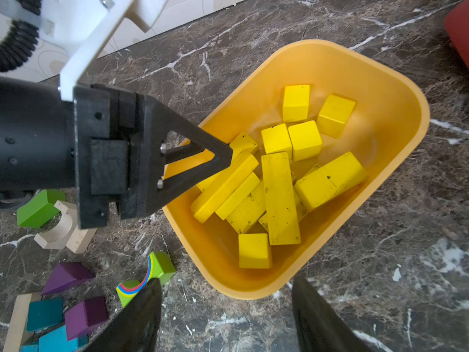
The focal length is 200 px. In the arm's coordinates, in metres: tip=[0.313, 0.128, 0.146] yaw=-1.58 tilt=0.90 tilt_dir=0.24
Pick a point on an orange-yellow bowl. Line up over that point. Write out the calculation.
Orange-yellow bowl: at (386, 128)
Spot straight below the gripper: (257, 276)
Gap right in the image ≈ 0.141 m
Gap up in the image ≈ 0.135 m
Image right, in the arm's axes = (cos(yaw), sin(yaw)) = (cos(-1.58), sin(-1.58)) = (-0.009, -1.000)
Image up, in the arm's axes = (-sin(yaw), cos(yaw)) = (1.000, -0.009)
Move = gap right × image right + gap up × image up = 0.141 × (-0.009, -1.000) + 0.135 × (1.000, -0.009) = (0.134, -0.142) m
Target = tip + move = (0.313, 0.128) + (0.134, -0.142) = (0.447, -0.014) m
Distance to move = √(0.134² + (-0.142)²) = 0.195 m
Already lined up (within 0.02 m)? 0.195 ≥ 0.02, so no
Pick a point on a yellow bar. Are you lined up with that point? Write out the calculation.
Yellow bar: at (277, 174)
Spot straight below the gripper: (257, 276)
Gap right in the image ≈ 0.024 m
Gap up in the image ≈ 0.094 m
Image right, in the arm's axes = (cos(yaw), sin(yaw)) = (cos(-1.58), sin(-1.58)) = (-0.009, -1.000)
Image up, in the arm's axes = (-sin(yaw), cos(yaw)) = (1.000, -0.009)
Move = gap right × image right + gap up × image up = 0.024 × (-0.009, -1.000) + 0.094 × (1.000, -0.009) = (0.094, -0.025) m
Target = tip + move = (0.313, 0.128) + (0.094, -0.025) = (0.407, 0.103) m
Distance to move = √(0.094² + (-0.025)²) = 0.097 m
Lined up (within 0.02 m)? 0.097 ≥ 0.02, so no
